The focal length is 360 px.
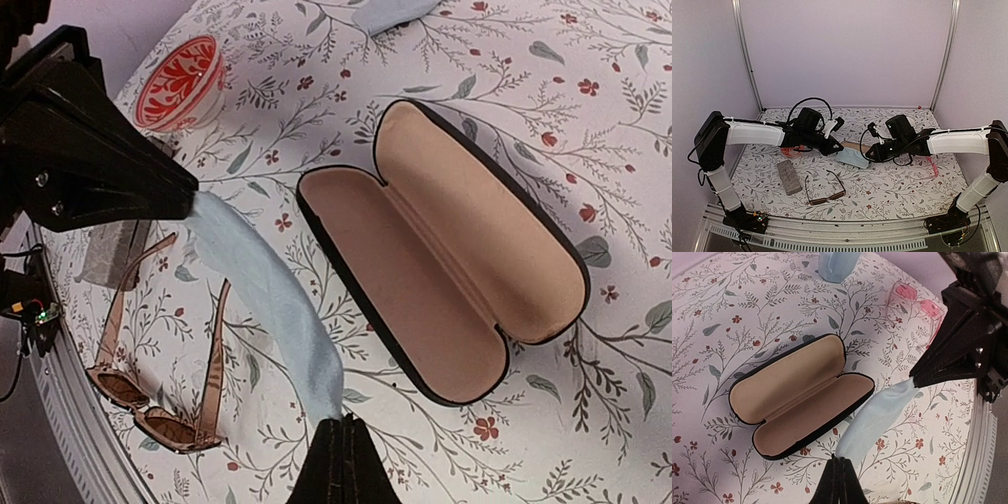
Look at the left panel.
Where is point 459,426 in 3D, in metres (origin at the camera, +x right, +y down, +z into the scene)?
(0.067, 0.097, 0.174)

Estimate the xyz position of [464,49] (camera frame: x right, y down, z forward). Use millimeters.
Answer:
(101, -160, 243)

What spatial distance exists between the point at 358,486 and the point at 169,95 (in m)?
0.40

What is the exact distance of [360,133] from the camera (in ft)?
0.84

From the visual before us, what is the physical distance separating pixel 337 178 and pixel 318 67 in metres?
0.15

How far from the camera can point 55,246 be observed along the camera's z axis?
43.1 centimetres

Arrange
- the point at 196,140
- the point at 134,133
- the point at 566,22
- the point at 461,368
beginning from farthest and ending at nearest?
the point at 196,140, the point at 566,22, the point at 461,368, the point at 134,133

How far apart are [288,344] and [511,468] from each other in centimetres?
15.1

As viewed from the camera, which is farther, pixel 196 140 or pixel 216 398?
pixel 196 140

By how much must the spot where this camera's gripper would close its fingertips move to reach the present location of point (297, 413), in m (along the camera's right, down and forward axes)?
(-0.027, 0.053, 0.120)

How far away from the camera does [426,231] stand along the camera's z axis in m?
0.20

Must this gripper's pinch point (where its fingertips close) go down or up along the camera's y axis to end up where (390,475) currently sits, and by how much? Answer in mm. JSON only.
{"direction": "down", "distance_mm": 79}

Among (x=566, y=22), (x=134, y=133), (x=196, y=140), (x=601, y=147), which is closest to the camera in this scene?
(x=134, y=133)

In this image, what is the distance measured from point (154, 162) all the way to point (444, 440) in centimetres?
19.6

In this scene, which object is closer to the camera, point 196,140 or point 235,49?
point 196,140

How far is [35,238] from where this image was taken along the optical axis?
1.600ft

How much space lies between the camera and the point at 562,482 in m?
0.14

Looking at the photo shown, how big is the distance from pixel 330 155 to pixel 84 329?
33.9cm

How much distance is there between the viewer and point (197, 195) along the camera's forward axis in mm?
126

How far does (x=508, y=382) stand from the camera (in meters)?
0.17

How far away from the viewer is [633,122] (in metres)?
0.17

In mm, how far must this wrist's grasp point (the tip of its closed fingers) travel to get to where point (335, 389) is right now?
13

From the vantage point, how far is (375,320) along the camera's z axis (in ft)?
0.54

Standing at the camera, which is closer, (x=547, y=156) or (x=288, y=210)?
(x=547, y=156)

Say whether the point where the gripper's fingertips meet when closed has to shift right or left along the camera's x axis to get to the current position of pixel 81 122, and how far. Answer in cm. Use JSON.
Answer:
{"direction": "left", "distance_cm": 9.5}

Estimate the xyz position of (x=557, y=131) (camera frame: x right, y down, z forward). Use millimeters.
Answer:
(144, -78, 197)

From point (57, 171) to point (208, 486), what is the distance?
24.0 cm
